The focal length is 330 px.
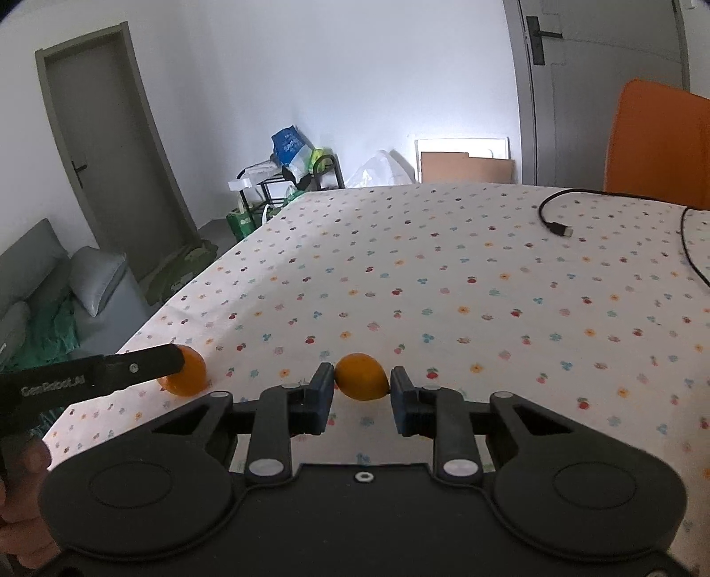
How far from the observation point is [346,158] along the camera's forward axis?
174.4 cm

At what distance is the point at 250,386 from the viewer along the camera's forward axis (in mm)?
204

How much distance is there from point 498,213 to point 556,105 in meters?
1.282

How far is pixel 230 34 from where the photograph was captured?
1437 millimetres

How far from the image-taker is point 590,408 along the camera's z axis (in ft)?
0.449

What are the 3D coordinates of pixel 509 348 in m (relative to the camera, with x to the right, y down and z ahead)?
(0.087, 0.032, 0.184)

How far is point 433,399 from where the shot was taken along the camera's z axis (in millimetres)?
96

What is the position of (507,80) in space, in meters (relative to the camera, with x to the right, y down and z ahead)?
(0.631, -0.946, 1.140)

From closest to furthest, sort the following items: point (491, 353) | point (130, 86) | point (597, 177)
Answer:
1. point (491, 353)
2. point (597, 177)
3. point (130, 86)

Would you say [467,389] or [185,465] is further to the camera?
[467,389]

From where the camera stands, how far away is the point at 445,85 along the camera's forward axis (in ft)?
4.197

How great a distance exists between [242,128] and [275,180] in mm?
493

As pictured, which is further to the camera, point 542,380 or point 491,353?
point 491,353

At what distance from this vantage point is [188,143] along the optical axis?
2.092 metres

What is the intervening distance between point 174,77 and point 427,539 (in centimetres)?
275.9

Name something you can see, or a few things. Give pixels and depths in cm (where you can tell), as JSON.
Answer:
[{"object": "smaller oval orange fruit", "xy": [362, 376], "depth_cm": 13.3}, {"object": "thin black cable", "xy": [560, 230]}]

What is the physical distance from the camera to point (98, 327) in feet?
3.632

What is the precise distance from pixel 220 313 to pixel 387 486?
266mm
